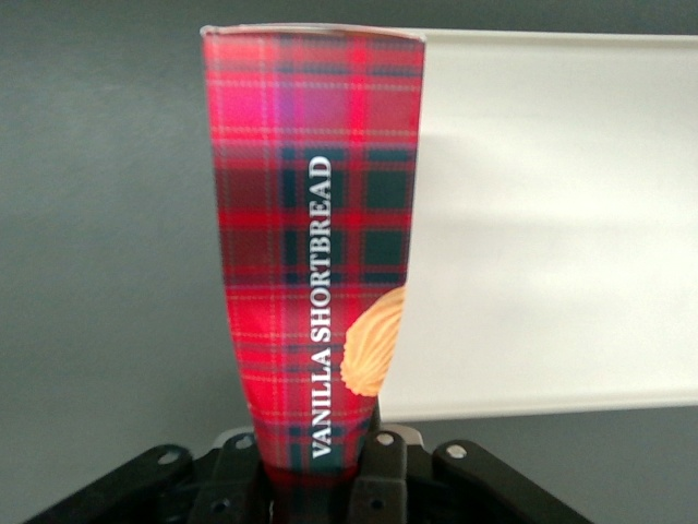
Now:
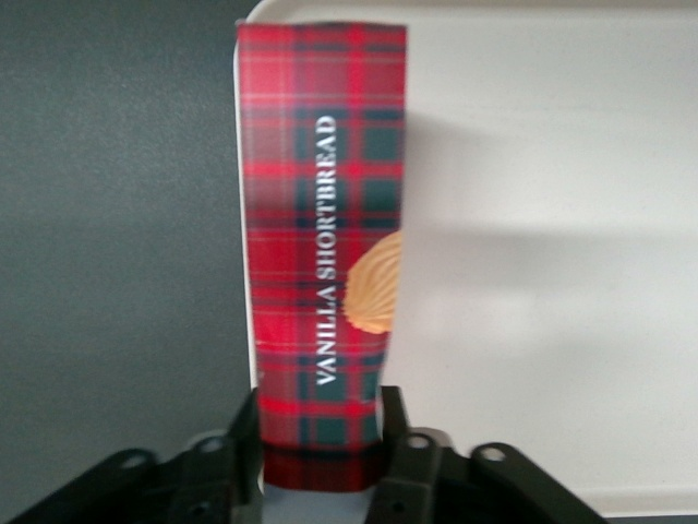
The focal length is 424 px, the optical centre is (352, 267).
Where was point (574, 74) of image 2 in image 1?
[526, 92]
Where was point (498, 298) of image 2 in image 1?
[472, 255]
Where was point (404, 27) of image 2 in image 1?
moved
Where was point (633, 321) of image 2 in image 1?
[568, 272]
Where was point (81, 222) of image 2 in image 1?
[166, 198]
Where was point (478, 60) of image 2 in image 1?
[458, 81]
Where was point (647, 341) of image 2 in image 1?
[578, 286]
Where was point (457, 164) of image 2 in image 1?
[442, 156]
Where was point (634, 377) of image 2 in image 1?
[569, 313]
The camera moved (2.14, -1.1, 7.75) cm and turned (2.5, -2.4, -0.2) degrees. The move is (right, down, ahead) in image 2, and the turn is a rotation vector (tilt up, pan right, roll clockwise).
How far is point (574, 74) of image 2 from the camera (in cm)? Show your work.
Match in image 1: (526, 92)
Lens distortion: small
Corrected for the turn = (526, 92) rotated by (-2.5, 2.4, 0.2) degrees = (545, 111)
Parallax in y = 111 − 74 = 37 px
Pixels from centre = 111 − 267 = -156 px
Depth = (focal length × move down − pixels from centre × move ahead) ÷ parallax = (424 × (-1.1) − (-156) × 7.75) ÷ 37 = (-466.4 − (-1209)) ÷ 37 = 742.6 ÷ 37 = 20.1 cm
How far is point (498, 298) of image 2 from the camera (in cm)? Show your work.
Match in image 1: (472, 255)
Lens distortion: small
Corrected for the turn = (472, 255) rotated by (-2.5, 2.4, 0.2) degrees = (491, 274)
Parallax in y = 274 − 298 = -24 px
Pixels from centre = 274 − 267 = 7 px
Depth = (focal length × move down − pixels from centre × move ahead) ÷ parallax = (424 × (-1.1) − 7 × 7.75) ÷ (-24) = (-466.4 − 54.25) ÷ (-24) = -520.65 ÷ (-24) = 21.7 cm
